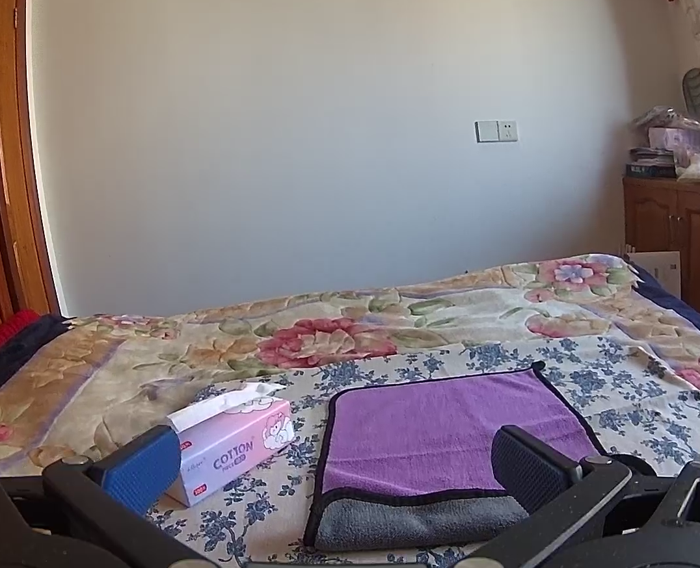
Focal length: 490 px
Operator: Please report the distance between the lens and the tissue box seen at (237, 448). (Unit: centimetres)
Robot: 45.0 centimetres
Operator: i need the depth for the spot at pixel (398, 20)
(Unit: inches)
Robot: 66.6 inches
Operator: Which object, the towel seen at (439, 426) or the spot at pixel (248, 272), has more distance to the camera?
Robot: the spot at pixel (248, 272)
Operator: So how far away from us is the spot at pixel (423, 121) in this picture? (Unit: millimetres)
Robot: 1783 millimetres
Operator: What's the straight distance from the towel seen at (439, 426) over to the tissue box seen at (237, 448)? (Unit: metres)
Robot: 0.222 metres
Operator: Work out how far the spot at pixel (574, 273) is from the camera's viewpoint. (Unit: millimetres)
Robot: 1090 millimetres
